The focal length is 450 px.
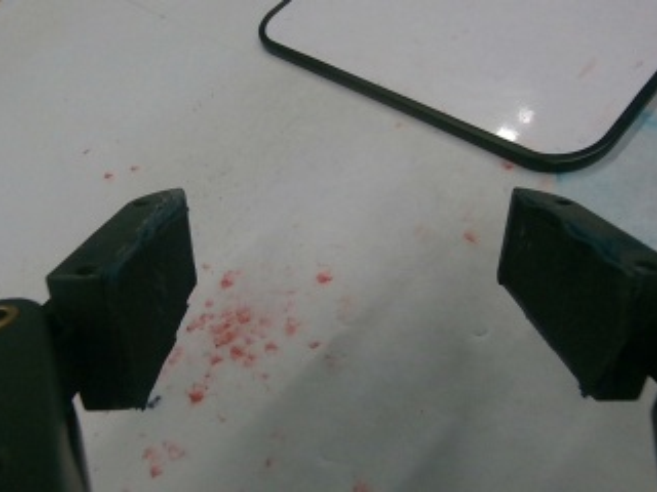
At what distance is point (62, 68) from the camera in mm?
244

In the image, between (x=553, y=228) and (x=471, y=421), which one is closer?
(x=553, y=228)

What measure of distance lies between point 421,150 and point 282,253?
6.0cm

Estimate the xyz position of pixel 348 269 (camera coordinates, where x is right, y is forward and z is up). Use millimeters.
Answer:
(6, 139, -7)

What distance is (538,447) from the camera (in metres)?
0.10

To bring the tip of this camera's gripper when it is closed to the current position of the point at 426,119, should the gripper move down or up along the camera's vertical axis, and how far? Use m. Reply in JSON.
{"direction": "up", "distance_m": 0.041}

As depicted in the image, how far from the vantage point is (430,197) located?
0.14 meters

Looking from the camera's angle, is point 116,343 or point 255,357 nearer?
point 116,343

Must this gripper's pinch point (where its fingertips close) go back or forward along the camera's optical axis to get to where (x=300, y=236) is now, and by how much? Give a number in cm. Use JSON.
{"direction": "forward", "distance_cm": 4.1}

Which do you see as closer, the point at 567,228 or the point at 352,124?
the point at 567,228

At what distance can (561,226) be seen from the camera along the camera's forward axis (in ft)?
0.28

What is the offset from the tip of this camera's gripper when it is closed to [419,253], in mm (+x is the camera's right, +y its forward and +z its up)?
(24, 28, -7)

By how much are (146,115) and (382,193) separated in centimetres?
12.2

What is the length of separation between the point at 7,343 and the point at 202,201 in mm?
107

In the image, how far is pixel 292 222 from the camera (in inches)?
6.01

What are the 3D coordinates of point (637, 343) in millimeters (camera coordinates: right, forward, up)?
(51, 73, -16)

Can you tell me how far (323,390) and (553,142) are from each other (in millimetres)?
105

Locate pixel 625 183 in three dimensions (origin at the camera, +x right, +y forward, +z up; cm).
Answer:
(8.7, 13.1, 1.8)

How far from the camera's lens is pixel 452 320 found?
0.12 m

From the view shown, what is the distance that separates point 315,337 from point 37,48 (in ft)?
0.85

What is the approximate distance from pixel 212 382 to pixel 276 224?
5.6 centimetres

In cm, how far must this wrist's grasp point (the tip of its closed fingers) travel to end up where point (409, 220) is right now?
4.1

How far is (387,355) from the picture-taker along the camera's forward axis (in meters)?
0.12

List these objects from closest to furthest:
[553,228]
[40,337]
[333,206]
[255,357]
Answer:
[40,337]
[553,228]
[255,357]
[333,206]

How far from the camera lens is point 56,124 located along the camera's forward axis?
0.22 metres

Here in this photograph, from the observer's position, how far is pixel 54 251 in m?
0.17

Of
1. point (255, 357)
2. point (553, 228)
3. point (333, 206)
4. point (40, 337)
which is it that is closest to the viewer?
point (40, 337)
